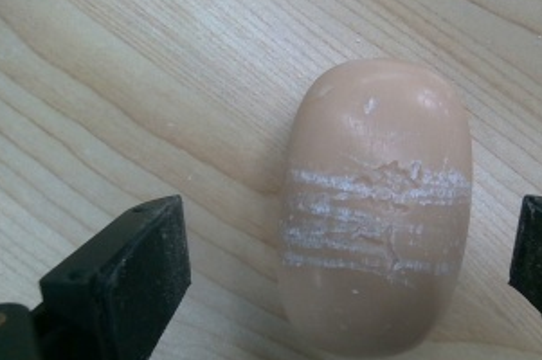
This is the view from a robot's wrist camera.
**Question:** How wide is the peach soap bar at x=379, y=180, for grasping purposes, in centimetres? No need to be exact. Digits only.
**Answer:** 5

